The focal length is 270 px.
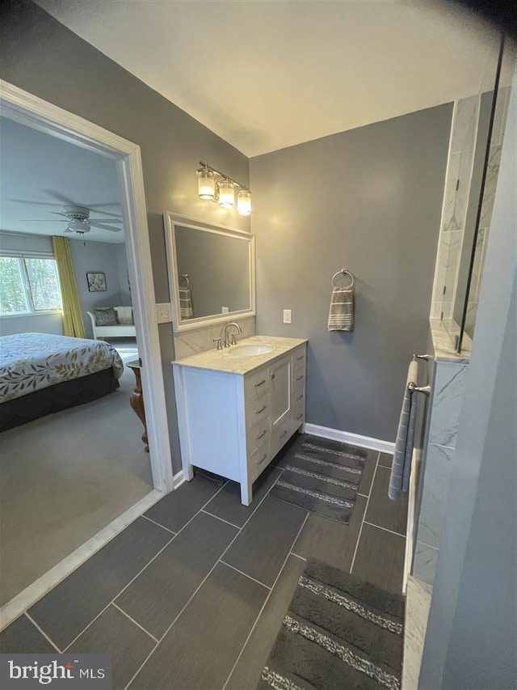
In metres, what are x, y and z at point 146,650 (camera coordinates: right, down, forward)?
(-0.43, 1.18, 1.05)

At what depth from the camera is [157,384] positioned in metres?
1.70

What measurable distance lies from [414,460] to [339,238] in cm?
178

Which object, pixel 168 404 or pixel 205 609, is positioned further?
pixel 168 404

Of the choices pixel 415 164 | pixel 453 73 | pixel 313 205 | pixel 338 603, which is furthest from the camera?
pixel 313 205

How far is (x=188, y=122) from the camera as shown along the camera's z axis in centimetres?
175

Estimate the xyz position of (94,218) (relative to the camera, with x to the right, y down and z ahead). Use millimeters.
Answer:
(-2655, -2048, 4363)

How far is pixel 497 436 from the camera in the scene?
41 centimetres

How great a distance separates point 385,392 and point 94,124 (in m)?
2.43

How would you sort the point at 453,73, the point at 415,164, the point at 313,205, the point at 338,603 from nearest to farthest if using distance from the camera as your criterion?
1. the point at 338,603
2. the point at 453,73
3. the point at 415,164
4. the point at 313,205

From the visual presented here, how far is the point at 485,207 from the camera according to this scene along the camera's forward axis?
101 centimetres

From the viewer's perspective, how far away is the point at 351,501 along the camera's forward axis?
174 cm

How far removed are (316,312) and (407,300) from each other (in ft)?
2.24

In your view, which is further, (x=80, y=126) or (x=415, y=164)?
(x=415, y=164)

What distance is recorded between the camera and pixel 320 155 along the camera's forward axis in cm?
206

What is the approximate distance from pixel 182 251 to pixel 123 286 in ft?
20.4

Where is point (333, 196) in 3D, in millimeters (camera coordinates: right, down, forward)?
(572, -1132, 2068)

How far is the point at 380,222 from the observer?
196 cm

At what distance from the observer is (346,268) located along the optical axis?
211 cm

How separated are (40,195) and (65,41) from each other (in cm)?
277

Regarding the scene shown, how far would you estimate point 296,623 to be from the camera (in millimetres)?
1116

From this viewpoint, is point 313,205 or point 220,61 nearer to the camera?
point 220,61

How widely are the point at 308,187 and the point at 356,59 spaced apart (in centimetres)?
83
